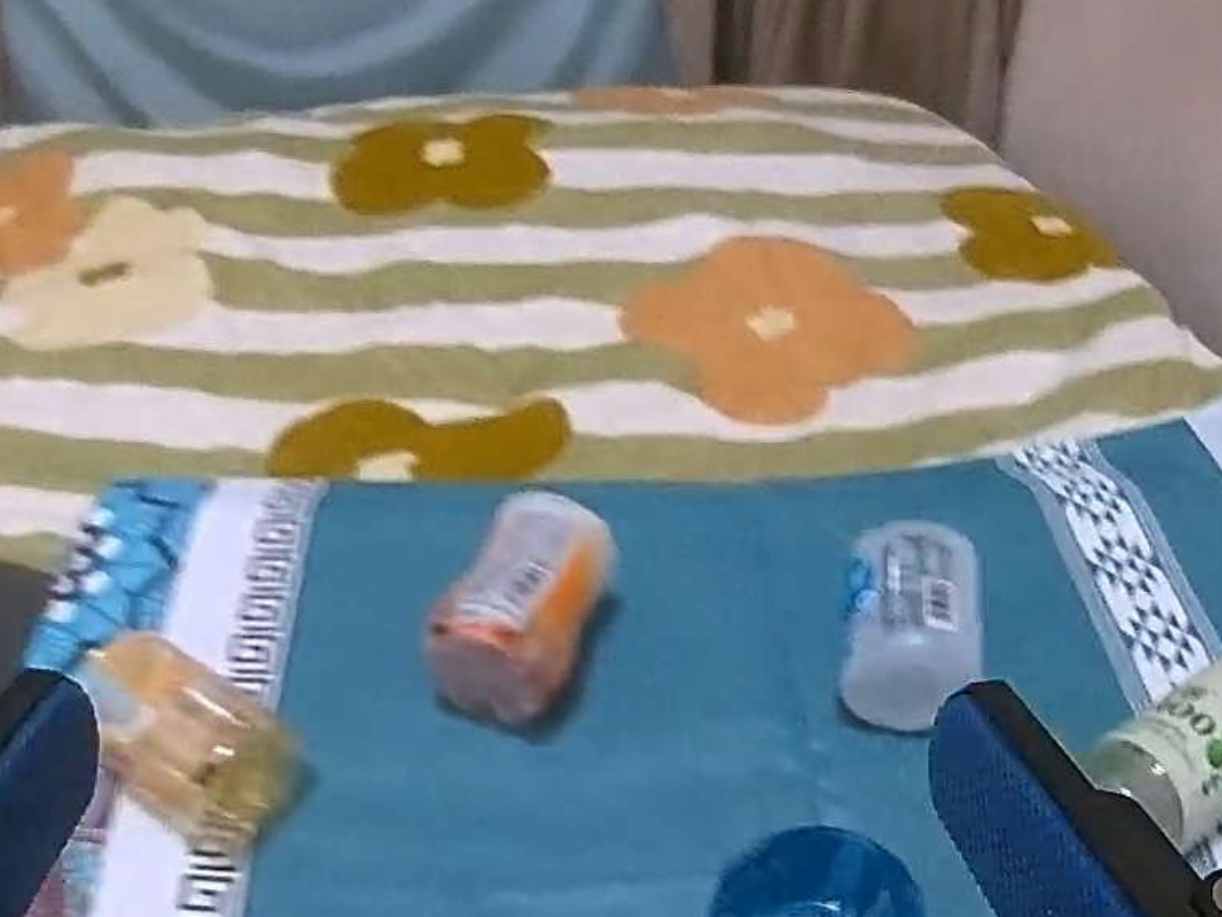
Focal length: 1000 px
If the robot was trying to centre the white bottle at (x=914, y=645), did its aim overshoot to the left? Yes.
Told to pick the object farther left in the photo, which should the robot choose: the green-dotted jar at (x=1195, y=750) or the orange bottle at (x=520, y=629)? The orange bottle.
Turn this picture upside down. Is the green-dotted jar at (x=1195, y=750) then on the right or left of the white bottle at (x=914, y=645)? Left.
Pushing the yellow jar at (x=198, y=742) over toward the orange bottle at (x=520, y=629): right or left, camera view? Right.
